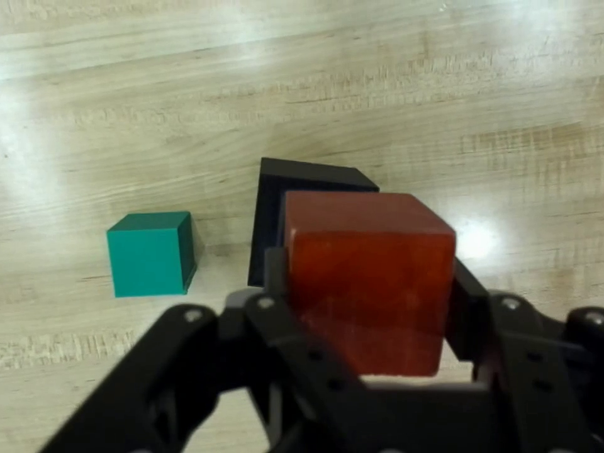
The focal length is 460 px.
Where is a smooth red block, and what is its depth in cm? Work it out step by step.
Location: (371, 282)
Edges: (287, 280), (451, 287)
Span in pixels = √((451 − 287)² + (287 − 280)²) = 164 px
Actual span ≈ 5.0 cm
Distance = focal length × actual span / span in pixels = 460 × 5.0 / 164 = 14.0 cm
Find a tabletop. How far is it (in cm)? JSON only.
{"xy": [503, 125], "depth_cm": 30.8}
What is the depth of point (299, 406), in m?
0.087
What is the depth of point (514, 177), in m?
0.318
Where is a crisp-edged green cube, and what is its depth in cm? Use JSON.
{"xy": [146, 263], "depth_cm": 28.6}
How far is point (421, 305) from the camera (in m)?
0.143
